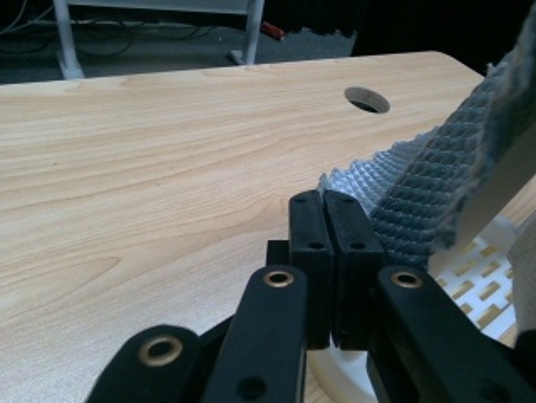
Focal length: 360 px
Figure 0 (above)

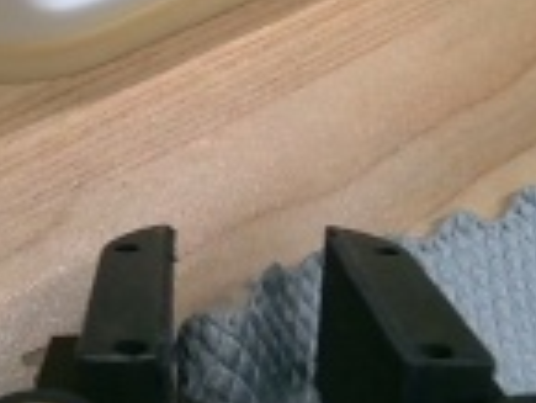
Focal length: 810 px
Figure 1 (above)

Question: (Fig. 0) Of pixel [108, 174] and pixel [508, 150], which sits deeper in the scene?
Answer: Pixel [108, 174].

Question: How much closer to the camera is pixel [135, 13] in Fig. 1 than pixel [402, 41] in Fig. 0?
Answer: 110.4 cm.

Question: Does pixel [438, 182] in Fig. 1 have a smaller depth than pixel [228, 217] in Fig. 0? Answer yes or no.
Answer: Yes.

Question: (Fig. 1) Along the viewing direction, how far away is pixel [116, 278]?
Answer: 8.6 cm.

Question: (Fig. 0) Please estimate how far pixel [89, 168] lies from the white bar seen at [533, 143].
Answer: 22.7 cm.

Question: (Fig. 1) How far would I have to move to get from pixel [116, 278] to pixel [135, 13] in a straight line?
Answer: 5.9 cm.

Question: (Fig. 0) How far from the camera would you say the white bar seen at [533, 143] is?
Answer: 6.8 cm.

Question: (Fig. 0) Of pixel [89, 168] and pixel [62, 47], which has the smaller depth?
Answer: Pixel [89, 168].

